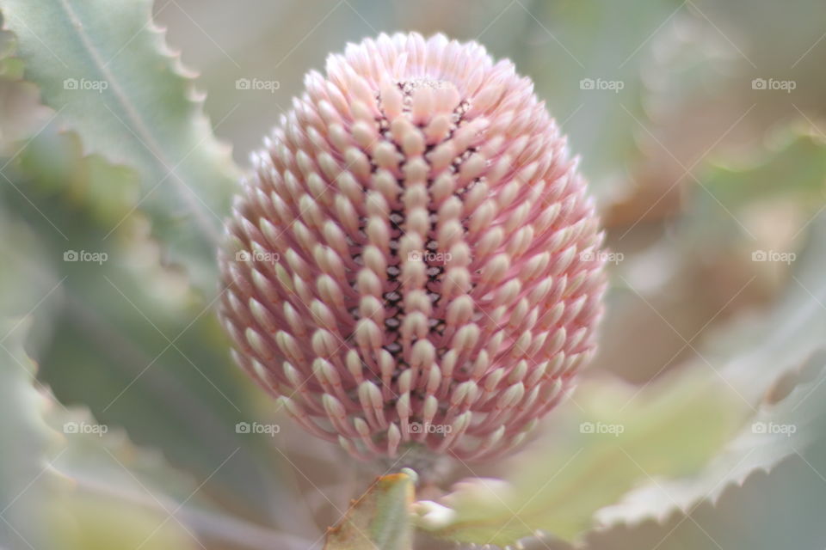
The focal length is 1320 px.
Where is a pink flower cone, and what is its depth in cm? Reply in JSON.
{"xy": [416, 253], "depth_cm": 24.6}
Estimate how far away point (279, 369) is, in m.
0.264
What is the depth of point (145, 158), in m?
0.289
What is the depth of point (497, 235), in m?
0.248
